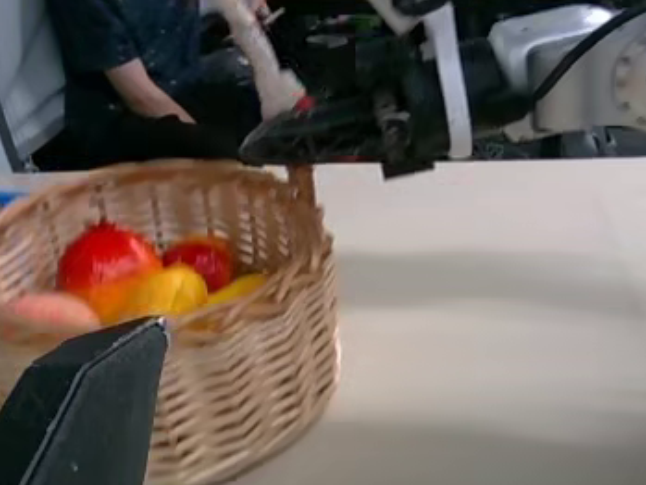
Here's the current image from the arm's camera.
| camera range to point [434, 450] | 14.5 inches |
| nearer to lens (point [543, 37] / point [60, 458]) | point [60, 458] |
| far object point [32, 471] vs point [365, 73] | point [365, 73] |
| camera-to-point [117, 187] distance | 18.9 inches |
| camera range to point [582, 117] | 14.3 inches |
